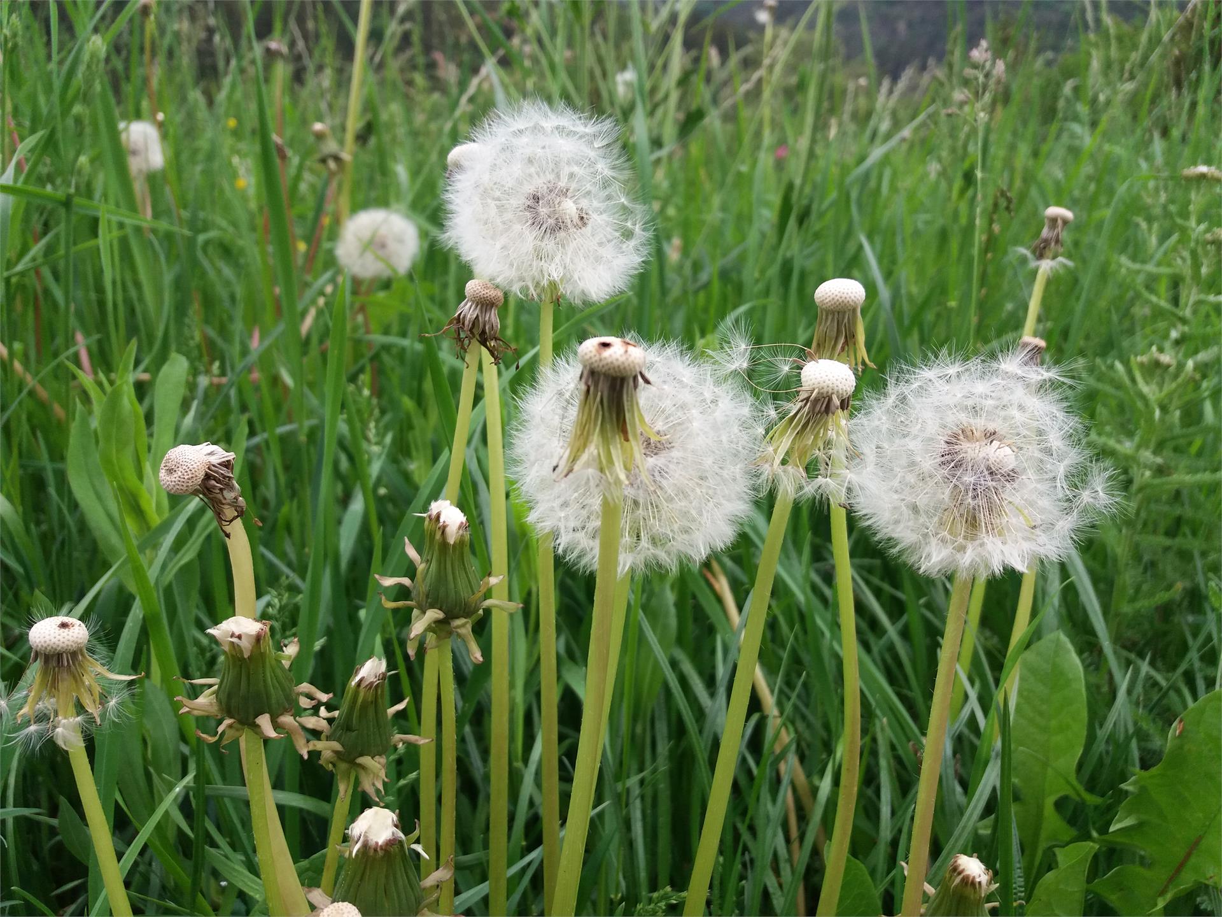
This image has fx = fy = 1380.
Operator: How far is the broad green leaf seen at (1047,745) from where the picture was taken in cm? Use a full sentence.
Robot: The broad green leaf seen at (1047,745) has a depth from the camera of 30.1 cm.
Operator: I want to know how far the green stem seen at (462,422) is from the camera. (Unit: cm) Use a full sentence.
Robot: The green stem seen at (462,422) lies at roughly 25.3 cm from the camera.
Operator: Estimate the camera's range to the wild plant stem seen at (336,830). (Unit: cm) Use a full sentence.
Robot: The photo places the wild plant stem seen at (336,830) at a depth of 24.2 cm.
